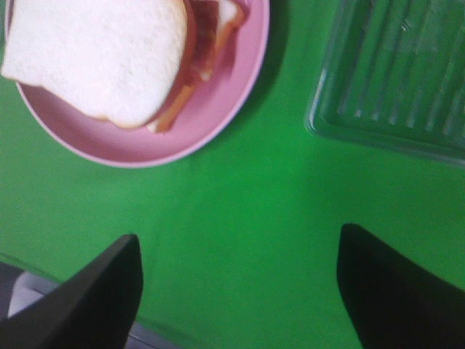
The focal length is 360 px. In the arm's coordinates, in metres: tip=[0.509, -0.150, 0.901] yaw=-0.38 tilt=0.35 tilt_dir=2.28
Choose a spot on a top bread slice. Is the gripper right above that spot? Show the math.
Top bread slice: pixel (110, 57)
Spot straight below the gripper: (293, 163)
Gap right in the picture: about -0.121 m
Gap up in the picture: about 0.072 m
Picture right, in the arm's axes = (cos(yaw), sin(yaw)) = (cos(-0.38), sin(-0.38)) = (0.929, -0.371)
Picture up, in the arm's axes = (-sin(yaw), cos(yaw)) = (0.371, 0.929)
Move = gap right * picture right + gap up * picture up = -0.121 * (0.929, -0.371) + 0.072 * (0.371, 0.929) = (-0.086, 0.112) m
Goal = tip + move = (0.509, -0.150) + (-0.086, 0.112) = (0.423, -0.038) m
Length of the move = sqrt((-0.086)^2 + 0.112^2) = 0.141 m
Lined up (within 0.02 m)? 0.141 >= 0.02, so no
